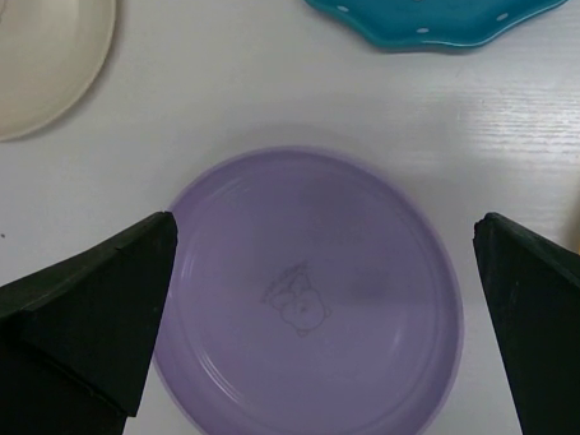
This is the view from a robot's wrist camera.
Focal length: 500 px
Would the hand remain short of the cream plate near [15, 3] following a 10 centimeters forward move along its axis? yes
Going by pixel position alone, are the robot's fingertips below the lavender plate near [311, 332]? No.
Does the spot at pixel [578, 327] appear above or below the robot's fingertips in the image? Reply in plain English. The spot at pixel [578, 327] appears below the robot's fingertips in the image.
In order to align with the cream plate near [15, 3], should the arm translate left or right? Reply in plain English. Aligning the TCP with the cream plate near [15, 3] requires a shift to the left.
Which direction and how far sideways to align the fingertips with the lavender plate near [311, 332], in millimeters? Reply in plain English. Taken left-right from the claw, the lavender plate near [311, 332] is located 10 millimeters to the left.
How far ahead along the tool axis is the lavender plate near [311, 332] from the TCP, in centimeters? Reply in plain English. In the pointing direction, the distance still to close between the jaws and the lavender plate near [311, 332] is 3.9 centimeters.
